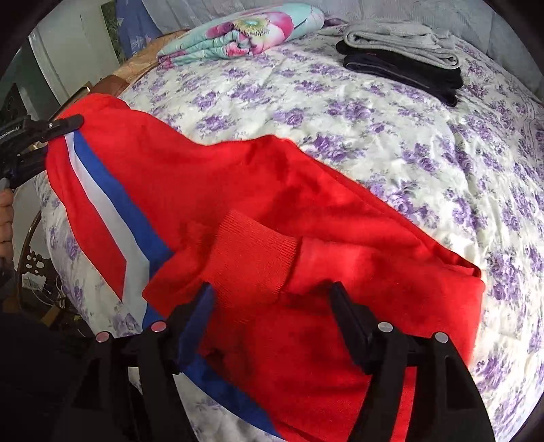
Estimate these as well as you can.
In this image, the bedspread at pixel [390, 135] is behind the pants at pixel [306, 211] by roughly 1.7 inches.
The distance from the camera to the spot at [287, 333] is 4.1 inches.
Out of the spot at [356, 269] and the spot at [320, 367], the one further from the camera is the spot at [356, 269].
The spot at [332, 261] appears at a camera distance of 4.5 inches.
